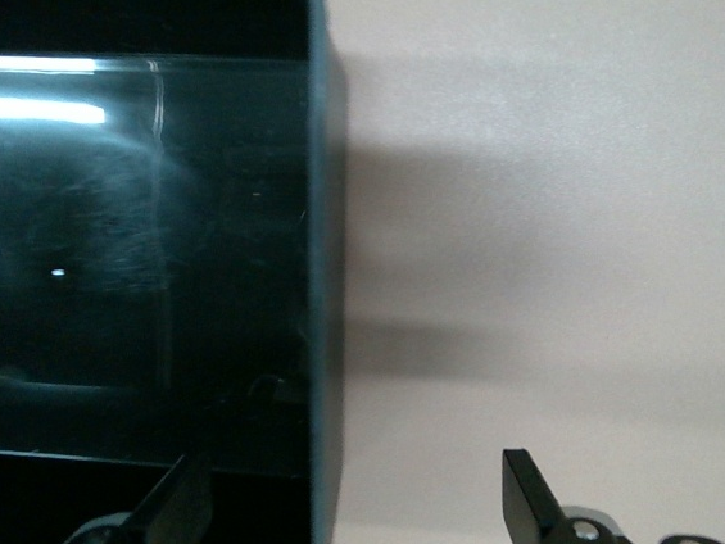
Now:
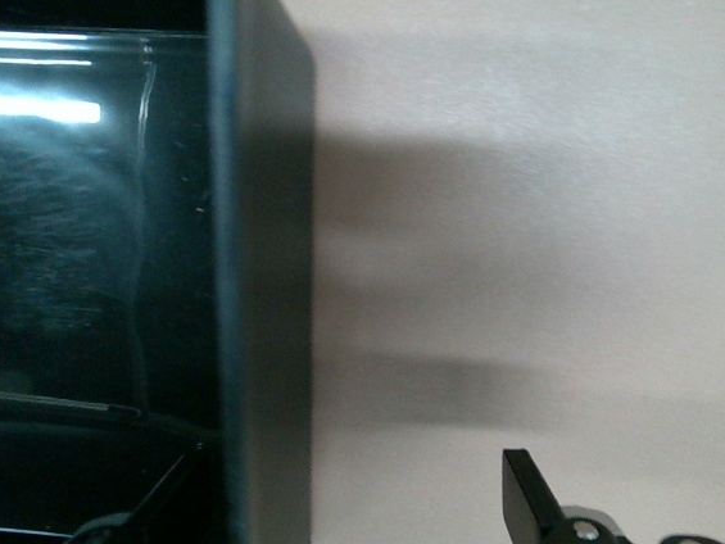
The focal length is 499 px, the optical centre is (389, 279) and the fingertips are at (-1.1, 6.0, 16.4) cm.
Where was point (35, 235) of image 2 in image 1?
[124, 216]
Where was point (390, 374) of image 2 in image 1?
[401, 336]
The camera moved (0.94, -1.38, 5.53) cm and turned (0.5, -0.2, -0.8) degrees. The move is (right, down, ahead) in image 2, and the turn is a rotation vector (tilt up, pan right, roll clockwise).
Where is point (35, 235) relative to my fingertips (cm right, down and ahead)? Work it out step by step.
Match in image 1: (124, 216)
Lens distortion: small
Corrected for the turn = (124, 216) rotated by (-0.5, 0.2, 0.8) degrees = (127, 217)
Parallax in x = 127 - 35 = 92 px
Pixels from centre = 127 - 389 = -262 px
Depth = (focal length · move right - pixels from centre · move ahead) / parallax = (499 · 0.94 - (-262) · 5.53) / 92 = (469.06 - (-1448.86)) / 92 = 1917.92 / 92 = 20.8 cm
Right of the camera ≈ -15.0 cm
Down from the camera ≈ -1.9 cm
From the fingertips = (right, down, depth) - fingertips = (-15.0, -1.9, 20.8) - (-1.1, 6.0, 16.4) = (-13.9, -7.9, 4.4) cm
Would the fingertips close on that exact spot? no
